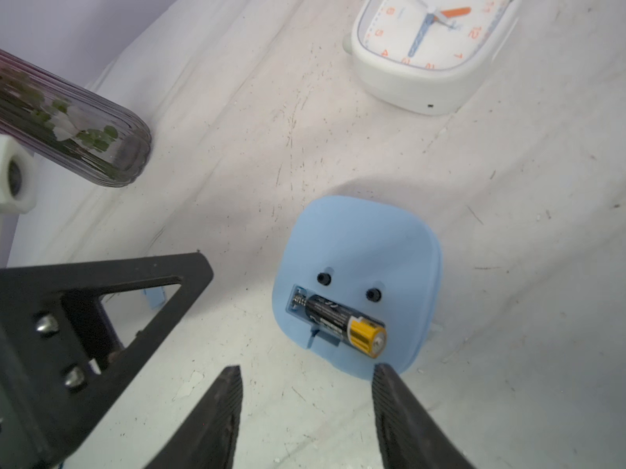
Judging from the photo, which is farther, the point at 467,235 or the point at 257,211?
the point at 257,211

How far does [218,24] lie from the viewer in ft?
1.143

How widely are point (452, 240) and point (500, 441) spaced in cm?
9.9

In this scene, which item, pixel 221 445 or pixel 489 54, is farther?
pixel 489 54

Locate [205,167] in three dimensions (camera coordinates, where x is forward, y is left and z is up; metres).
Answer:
(0.288, 0.120, 0.070)

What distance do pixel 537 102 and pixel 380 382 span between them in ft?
0.603

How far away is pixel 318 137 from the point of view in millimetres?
230

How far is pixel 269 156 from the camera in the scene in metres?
0.250

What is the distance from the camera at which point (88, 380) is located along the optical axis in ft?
0.319

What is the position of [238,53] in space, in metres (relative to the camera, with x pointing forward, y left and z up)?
(0.313, 0.092, 0.206)

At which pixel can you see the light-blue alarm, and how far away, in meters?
(360, 243), 0.152 meters

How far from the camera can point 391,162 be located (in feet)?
0.642

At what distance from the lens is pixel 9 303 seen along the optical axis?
0.283ft

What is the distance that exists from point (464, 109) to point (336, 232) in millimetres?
122

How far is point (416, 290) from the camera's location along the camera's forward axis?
135 mm

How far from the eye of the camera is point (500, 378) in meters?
0.143

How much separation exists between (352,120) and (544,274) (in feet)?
0.525

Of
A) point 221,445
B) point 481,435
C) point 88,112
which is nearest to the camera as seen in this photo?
point 221,445
